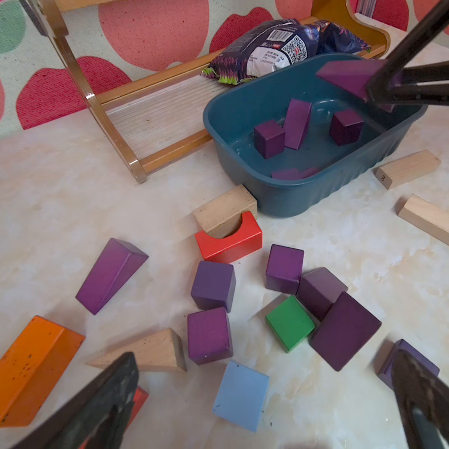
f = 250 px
To place the orange block seen at x=7, y=399 at the light-blue block seen at x=244, y=384, the robot would have to move it horizontally to the right in the image.
To reach the light-blue block seen at x=244, y=384, the purple brick seen at x=122, y=257 would have to move horizontally in the image, toward the right.
Vertical direction in the photo, the orange block seen at x=7, y=399 to the green block seen at x=292, y=324: up.
direction to move the green block seen at x=292, y=324 to reach the purple brick seen at x=122, y=257, left or right: left
In this shot, the vertical image direction of the purple brick seen at x=122, y=257 with respect to the light-blue block seen at x=244, y=384 is up.
